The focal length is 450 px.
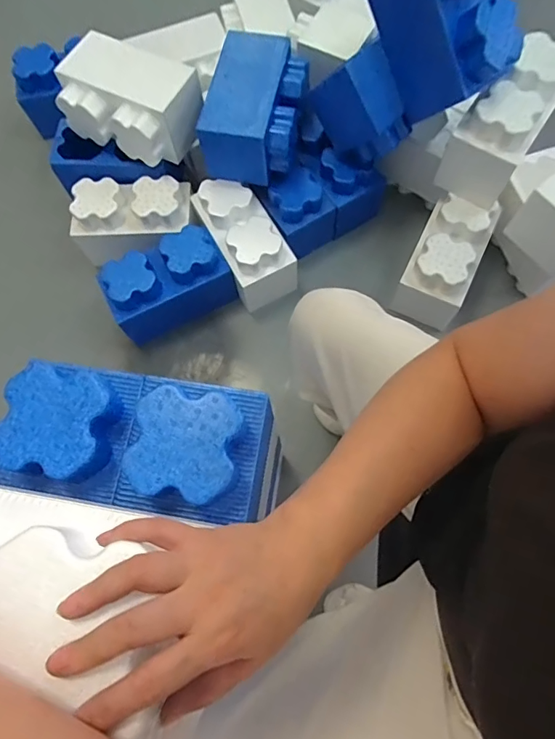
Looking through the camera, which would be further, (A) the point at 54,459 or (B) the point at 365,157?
(B) the point at 365,157

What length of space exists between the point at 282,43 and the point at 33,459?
1038mm

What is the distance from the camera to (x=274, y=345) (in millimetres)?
1271

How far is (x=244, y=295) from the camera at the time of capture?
1.175 meters

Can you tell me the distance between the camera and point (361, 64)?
92.2 cm

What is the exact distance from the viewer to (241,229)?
1068 millimetres

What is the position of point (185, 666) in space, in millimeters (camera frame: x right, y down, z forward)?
(-49, 158, 241)

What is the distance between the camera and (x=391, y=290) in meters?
1.305

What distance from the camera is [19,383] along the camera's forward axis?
49.8cm

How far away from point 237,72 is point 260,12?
1.697 feet

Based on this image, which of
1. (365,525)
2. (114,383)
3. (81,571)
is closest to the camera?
(81,571)

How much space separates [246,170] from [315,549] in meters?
0.964

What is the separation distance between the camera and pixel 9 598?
26.1 cm

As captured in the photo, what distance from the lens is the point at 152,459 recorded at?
46.8 cm

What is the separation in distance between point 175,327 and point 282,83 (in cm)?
61.6

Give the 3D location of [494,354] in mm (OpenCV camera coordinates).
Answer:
(154, -11, 323)

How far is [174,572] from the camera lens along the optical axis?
0.853 feet

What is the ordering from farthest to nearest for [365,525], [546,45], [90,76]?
[90,76], [546,45], [365,525]

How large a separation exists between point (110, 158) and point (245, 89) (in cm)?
37.9

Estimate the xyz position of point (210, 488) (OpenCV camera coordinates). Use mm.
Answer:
(-67, 120, 454)

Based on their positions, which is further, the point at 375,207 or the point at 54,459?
the point at 375,207

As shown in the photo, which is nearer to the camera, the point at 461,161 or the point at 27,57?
the point at 461,161

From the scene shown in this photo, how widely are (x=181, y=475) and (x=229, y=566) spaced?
0.201 m
